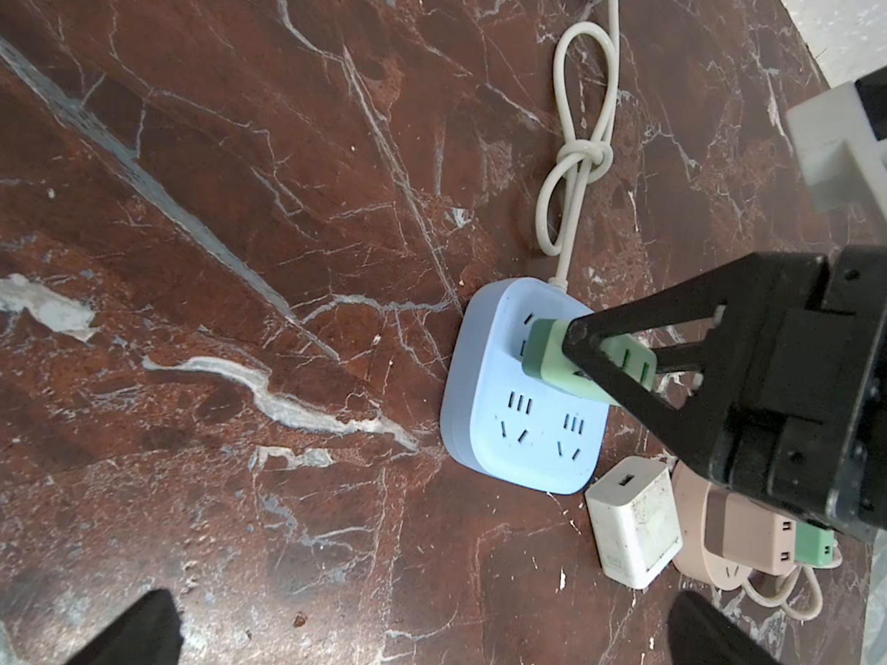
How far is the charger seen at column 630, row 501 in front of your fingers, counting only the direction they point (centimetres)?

about 16.0 centimeters

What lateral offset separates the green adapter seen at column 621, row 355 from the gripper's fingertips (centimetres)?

right: 8.1 centimeters

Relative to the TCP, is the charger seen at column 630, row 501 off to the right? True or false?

true

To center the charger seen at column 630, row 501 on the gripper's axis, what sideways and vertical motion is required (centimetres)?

right: 12.5 centimeters; down: 12.3 centimeters

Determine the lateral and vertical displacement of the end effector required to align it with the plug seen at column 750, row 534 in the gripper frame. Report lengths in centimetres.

right: 21.4 centimeters; down: 15.8 centimeters

